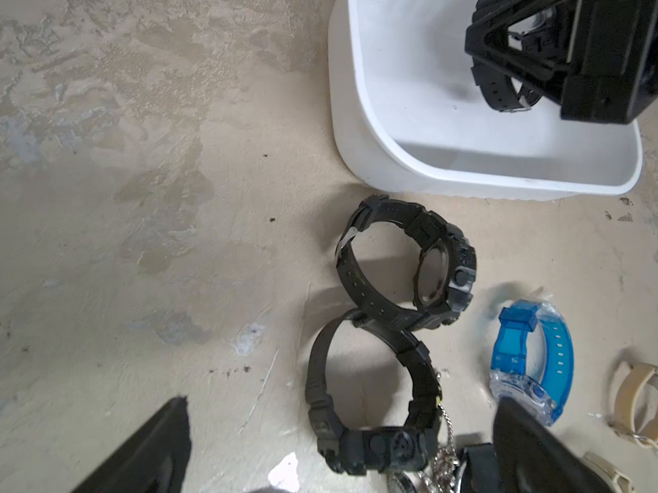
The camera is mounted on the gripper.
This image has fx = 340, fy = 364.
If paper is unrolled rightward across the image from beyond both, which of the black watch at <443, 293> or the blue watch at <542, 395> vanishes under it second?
the blue watch
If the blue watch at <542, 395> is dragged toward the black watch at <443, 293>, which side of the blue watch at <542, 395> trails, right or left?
right
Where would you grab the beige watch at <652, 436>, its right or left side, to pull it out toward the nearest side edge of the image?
right
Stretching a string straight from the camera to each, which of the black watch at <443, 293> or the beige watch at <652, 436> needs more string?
the beige watch
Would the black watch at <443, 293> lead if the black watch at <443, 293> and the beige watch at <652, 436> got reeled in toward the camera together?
yes
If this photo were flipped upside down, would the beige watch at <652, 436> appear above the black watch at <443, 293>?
yes
